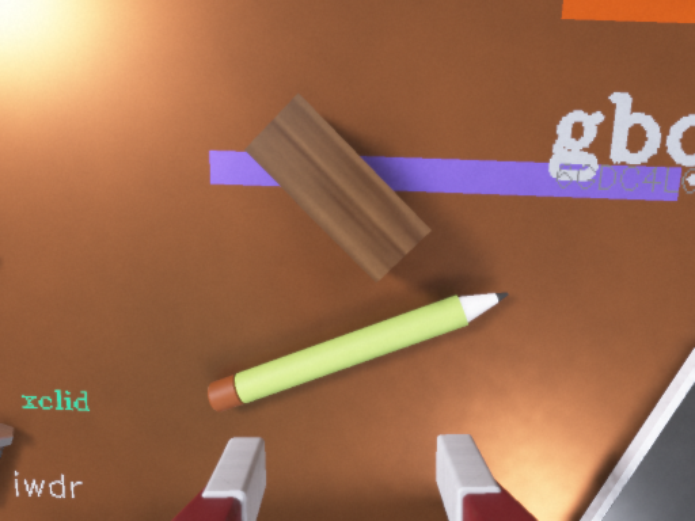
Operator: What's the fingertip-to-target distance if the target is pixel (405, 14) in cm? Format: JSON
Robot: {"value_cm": 14.3}
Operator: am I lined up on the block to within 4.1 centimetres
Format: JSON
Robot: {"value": false}
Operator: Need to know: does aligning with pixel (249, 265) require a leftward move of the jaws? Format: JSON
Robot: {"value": true}
